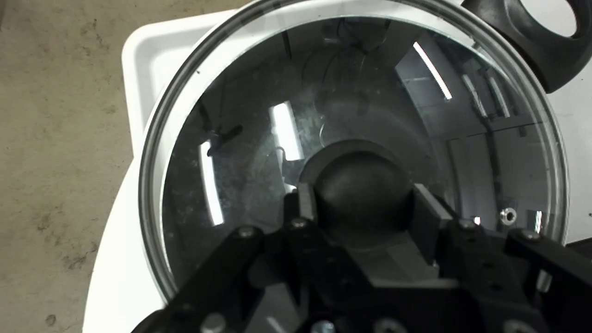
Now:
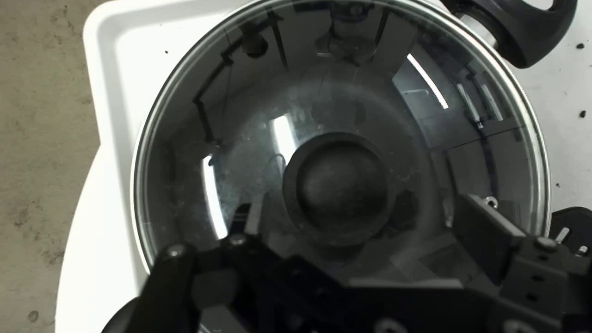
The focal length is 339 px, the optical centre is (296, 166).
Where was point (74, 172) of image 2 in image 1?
[96, 179]
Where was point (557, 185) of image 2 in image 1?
[587, 213]
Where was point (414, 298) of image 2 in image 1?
on the gripper
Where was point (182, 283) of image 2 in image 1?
on the gripper
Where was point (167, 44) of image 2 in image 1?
hidden
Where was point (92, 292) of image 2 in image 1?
[118, 303]
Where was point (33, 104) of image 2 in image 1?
[60, 112]
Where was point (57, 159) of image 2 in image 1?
[80, 166]
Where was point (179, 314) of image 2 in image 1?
on the gripper
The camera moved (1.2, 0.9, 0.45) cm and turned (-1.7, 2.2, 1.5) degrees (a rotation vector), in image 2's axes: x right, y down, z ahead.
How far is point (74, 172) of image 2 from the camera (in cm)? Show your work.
In image 1: (96, 179)
Lens distortion: small
Without the rotation = (96, 179) rotated by (1.7, -2.2, -1.5) degrees = (79, 175)
Disparity in x = 79 - 74 = 5 px, too small to triangulate
Depth by eye ≈ 103.8 cm
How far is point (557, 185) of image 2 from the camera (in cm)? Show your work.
In image 1: (587, 213)
Lens distortion: small
Without the rotation = (587, 213) rotated by (1.7, -2.2, -1.5) degrees = (565, 194)
Disparity in y = 194 - 185 = 9 px, too small to triangulate
Depth by eye ≈ 31.2 cm
